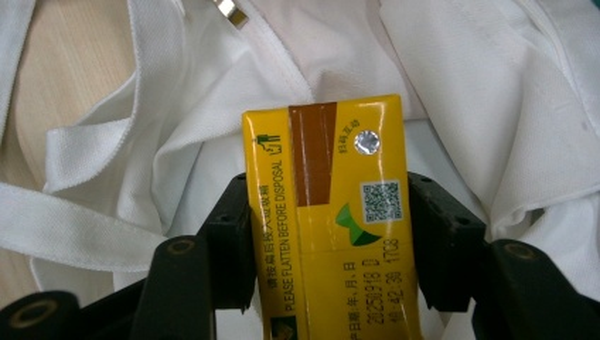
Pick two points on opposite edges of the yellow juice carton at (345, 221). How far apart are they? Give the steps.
Physical span ≈ 3.7 cm
Edges: (254, 229), (409, 216)
Span in pixels = √((409 − 254)² + (229 − 216)²) = 156 px
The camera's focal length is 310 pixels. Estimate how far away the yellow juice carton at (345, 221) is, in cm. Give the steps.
Distance from the camera = focal length × physical span / span in pixels = 310 × 3.7 / 156 = 7.4 cm
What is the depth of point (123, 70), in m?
0.175
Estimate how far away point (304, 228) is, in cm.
7.2
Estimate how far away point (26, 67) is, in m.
0.169
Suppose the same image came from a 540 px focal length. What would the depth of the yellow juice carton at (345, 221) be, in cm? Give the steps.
Distance from the camera = focal length × physical span / span in pixels = 540 × 3.7 / 156 = 12.8 cm
